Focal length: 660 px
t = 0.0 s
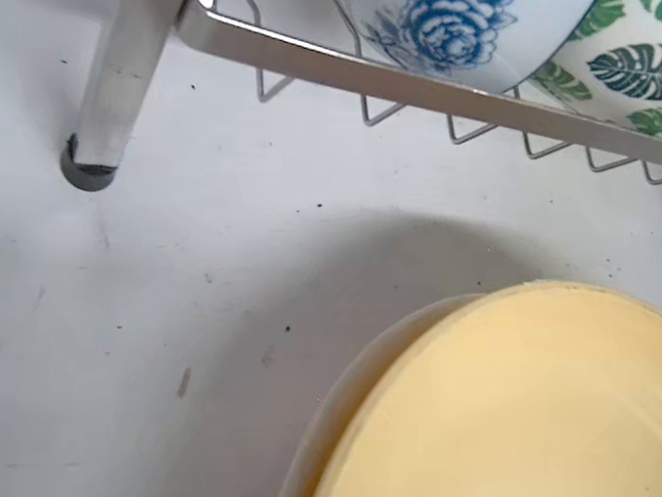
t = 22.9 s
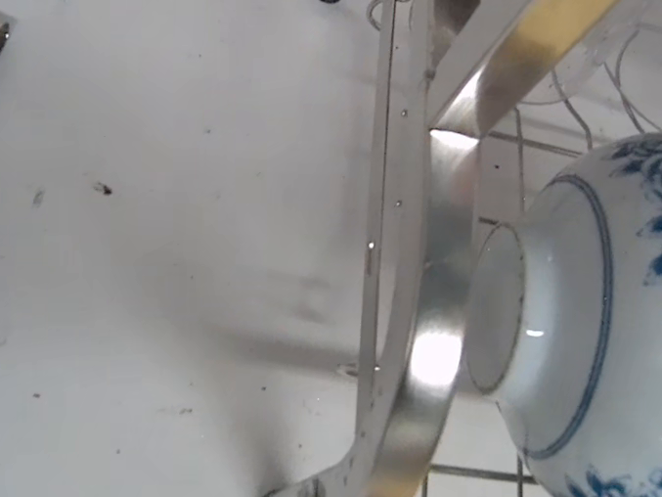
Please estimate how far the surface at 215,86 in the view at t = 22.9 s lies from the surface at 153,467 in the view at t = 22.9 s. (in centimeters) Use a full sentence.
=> The 3D distance between the surface at 215,86 in the view at t = 22.9 s and the surface at 153,467 in the view at t = 22.9 s comes to 15 cm.
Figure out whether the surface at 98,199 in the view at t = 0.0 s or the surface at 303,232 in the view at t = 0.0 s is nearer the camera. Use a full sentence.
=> Of the surface at 303,232 in the view at t = 0.0 s and the surface at 98,199 in the view at t = 0.0 s, the shallower in depth is the surface at 98,199 in the view at t = 0.0 s.
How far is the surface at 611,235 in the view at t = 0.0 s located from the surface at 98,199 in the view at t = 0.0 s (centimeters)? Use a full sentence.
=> Going straight from the surface at 611,235 in the view at t = 0.0 s to the surface at 98,199 in the view at t = 0.0 s covers 24 cm.
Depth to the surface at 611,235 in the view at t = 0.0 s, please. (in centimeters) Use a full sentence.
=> The surface at 611,235 in the view at t = 0.0 s is at a depth of 32 cm.
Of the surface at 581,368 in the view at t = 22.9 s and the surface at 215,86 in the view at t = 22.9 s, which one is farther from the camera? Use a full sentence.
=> Of the pair the surface at 215,86 in the view at t = 22.9 s and the surface at 581,368 in the view at t = 22.9 s, the one farther out is the surface at 215,86 in the view at t = 22.9 s.
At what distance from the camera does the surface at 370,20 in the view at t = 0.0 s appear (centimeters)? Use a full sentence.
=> The camera is separated from the surface at 370,20 in the view at t = 0.0 s by 18 cm.
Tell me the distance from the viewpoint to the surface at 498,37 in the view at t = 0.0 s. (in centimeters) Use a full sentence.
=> The camera is separated from the surface at 498,37 in the view at t = 0.0 s by 16 cm.
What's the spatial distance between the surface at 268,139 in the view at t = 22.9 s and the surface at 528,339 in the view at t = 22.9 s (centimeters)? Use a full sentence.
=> The Euclidean distance from the surface at 268,139 in the view at t = 22.9 s to the surface at 528,339 in the view at t = 22.9 s measures 16 cm.
